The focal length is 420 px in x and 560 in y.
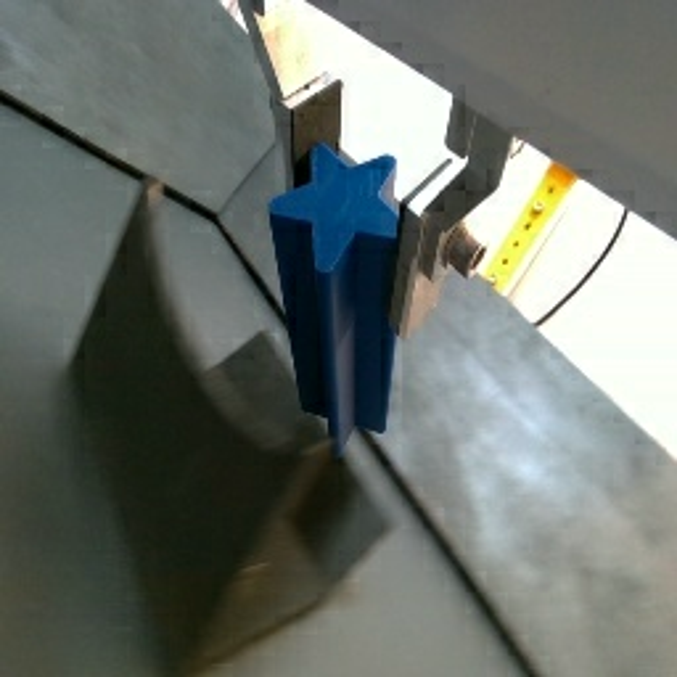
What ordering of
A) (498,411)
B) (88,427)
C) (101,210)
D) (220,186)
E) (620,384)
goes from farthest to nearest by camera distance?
(220,186) > (620,384) > (498,411) > (101,210) > (88,427)

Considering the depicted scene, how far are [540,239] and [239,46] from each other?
41.4 cm

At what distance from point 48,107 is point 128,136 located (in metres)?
0.069

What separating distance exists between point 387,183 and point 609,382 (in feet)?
1.270

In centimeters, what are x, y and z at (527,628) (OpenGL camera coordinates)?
(13.2, -14.4, -27.5)

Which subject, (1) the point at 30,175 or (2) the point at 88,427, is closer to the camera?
(2) the point at 88,427

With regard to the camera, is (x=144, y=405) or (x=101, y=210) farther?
(x=101, y=210)

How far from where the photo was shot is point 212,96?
49.0 cm

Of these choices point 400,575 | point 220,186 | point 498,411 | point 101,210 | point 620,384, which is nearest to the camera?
point 400,575

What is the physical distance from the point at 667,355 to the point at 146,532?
17.61 inches

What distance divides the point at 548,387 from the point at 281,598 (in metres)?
0.305

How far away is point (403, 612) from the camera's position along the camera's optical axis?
225 mm

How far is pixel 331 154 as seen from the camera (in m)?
0.139

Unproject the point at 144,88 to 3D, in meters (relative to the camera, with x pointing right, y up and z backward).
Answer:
(-0.190, 0.194, -0.419)

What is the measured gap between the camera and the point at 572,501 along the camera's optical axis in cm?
31.9

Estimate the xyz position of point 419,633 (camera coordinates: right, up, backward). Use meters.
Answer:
(0.048, -0.118, -0.222)

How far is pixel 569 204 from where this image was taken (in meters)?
0.480

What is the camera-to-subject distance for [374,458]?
1.122 feet

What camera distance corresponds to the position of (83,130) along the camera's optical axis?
371 millimetres

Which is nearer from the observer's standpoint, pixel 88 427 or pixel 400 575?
pixel 88 427

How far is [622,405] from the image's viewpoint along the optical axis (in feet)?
1.323

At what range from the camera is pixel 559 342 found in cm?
46.2

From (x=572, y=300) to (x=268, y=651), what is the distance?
45.2 cm
